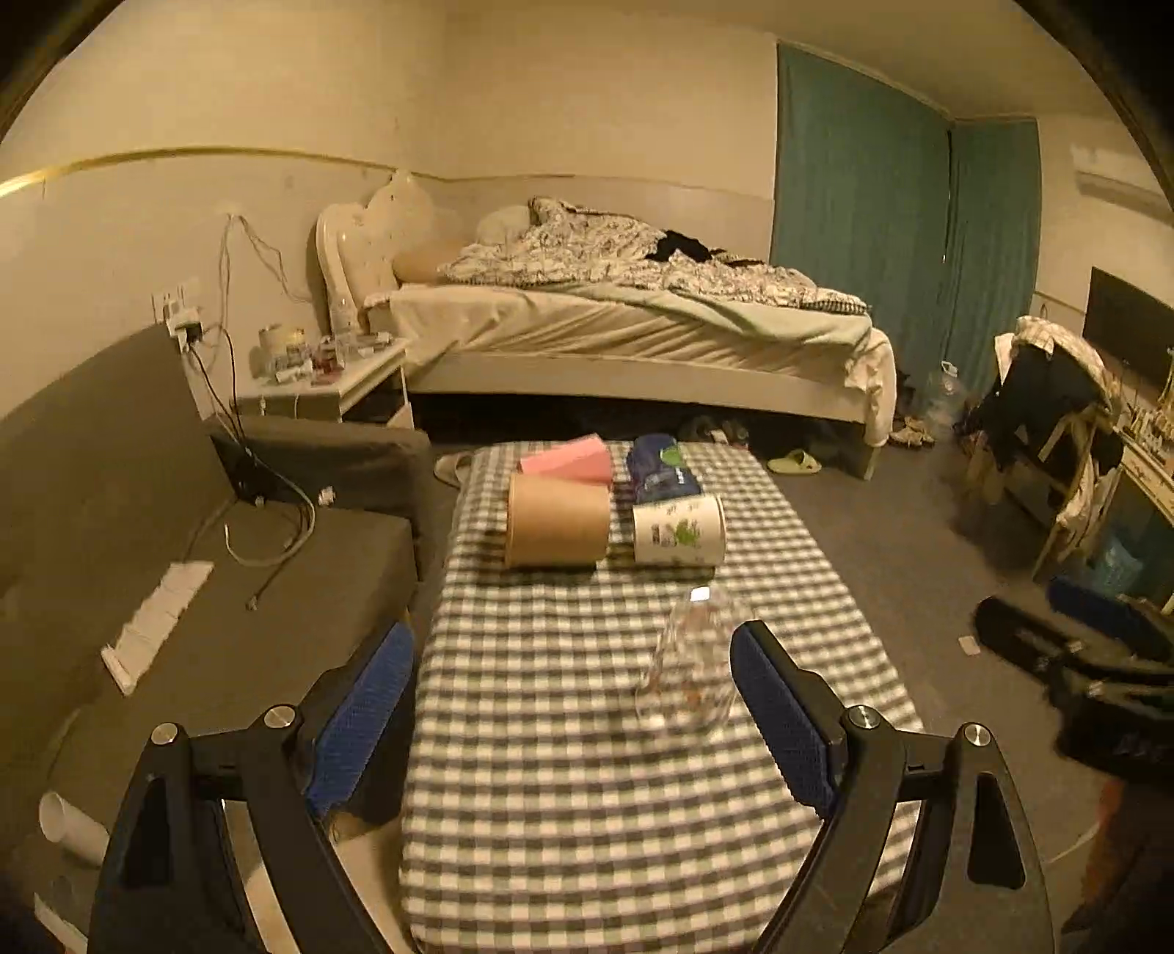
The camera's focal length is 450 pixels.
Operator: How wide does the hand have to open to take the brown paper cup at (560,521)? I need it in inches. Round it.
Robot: 3 in
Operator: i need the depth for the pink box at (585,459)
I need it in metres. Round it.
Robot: 0.48 m
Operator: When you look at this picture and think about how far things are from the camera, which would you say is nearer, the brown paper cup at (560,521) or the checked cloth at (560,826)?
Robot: The checked cloth
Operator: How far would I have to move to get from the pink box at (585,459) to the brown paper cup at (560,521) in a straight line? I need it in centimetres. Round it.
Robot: 12 cm
